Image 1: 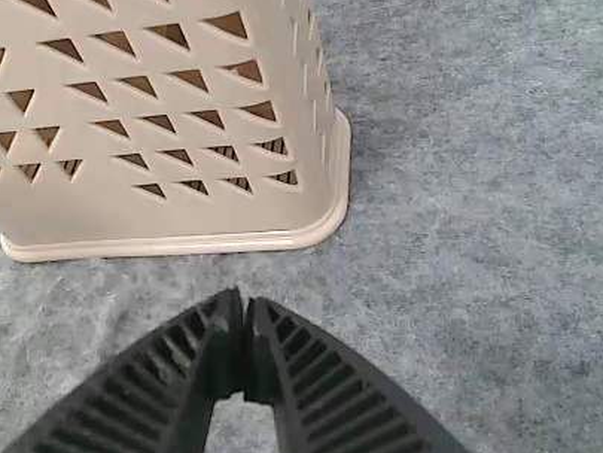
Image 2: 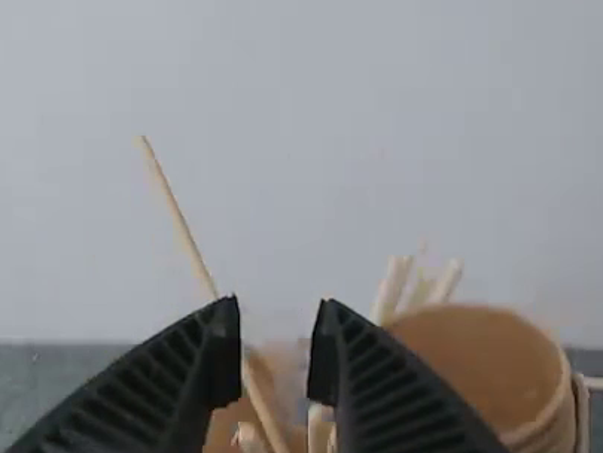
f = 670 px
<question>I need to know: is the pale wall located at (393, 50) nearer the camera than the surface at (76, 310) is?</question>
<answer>Yes.</answer>
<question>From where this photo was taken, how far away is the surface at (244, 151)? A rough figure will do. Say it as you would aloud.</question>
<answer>Forty-eight centimetres.</answer>
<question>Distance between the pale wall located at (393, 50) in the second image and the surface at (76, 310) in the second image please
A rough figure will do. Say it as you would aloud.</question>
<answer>Thirty-nine centimetres.</answer>
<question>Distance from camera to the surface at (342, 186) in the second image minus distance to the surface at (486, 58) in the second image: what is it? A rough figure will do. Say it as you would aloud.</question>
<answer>Eight centimetres.</answer>
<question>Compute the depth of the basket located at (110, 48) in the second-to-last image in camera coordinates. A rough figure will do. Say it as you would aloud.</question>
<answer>Eighteen centimetres.</answer>
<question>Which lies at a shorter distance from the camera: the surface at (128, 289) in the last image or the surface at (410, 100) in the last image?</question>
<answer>The surface at (410, 100) in the last image.</answer>
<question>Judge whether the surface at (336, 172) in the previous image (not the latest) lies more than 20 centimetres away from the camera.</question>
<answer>Yes.</answer>
